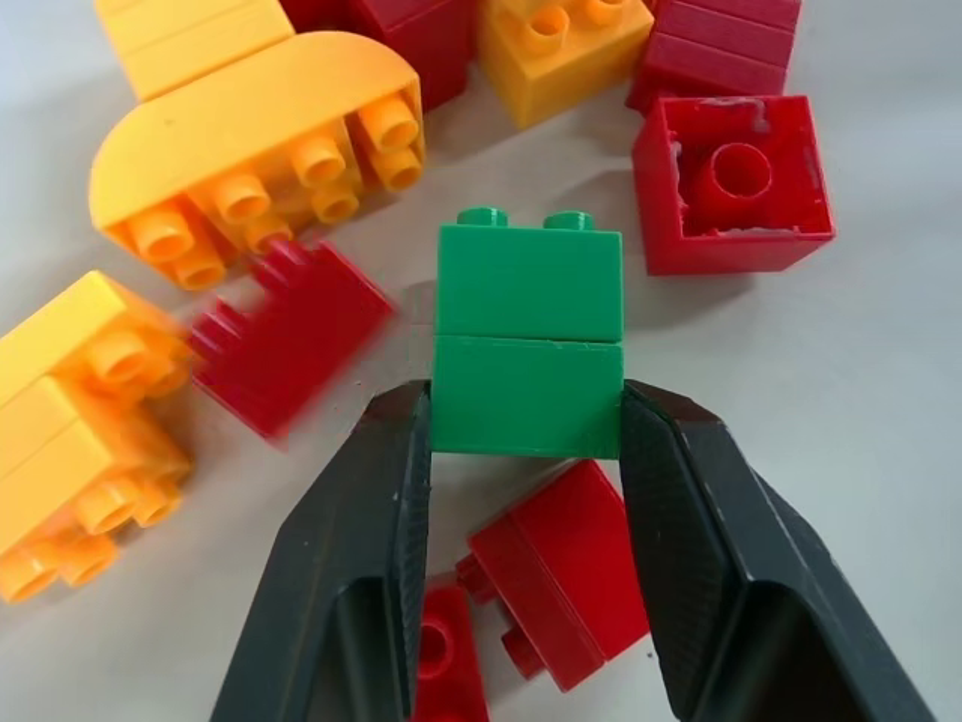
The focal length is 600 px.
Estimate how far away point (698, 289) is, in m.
0.13
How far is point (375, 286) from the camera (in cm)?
12.6
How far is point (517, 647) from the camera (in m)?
0.10
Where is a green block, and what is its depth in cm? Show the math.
Position in the image: (513, 397)
Edge pixels: (431, 393), (619, 402)
Size in the image = √((619 - 431)² + (402 - 393)²) = 188 px
Physical size ≈ 3.0 cm
Distance from the camera = focal length × physical size / size in the image = 600 × 3.0 / 188 = 9.6 cm
